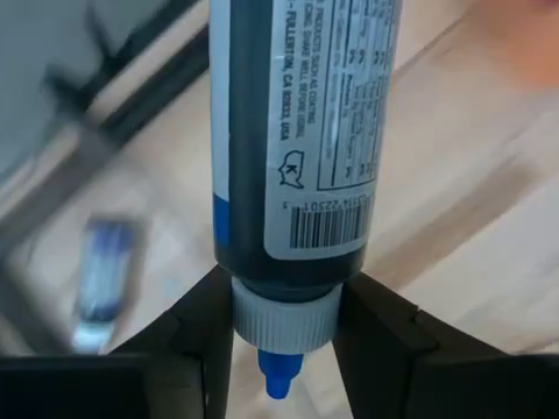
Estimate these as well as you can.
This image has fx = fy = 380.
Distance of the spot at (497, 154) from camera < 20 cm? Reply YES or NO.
NO
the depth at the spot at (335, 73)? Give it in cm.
I'd say 6.5 cm.
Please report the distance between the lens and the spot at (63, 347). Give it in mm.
Its depth is about 305 mm.
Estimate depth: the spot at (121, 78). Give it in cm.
That's 29.8 cm.
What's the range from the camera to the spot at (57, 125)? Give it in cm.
Its depth is about 30.1 cm.
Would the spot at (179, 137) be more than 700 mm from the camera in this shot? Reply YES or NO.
NO
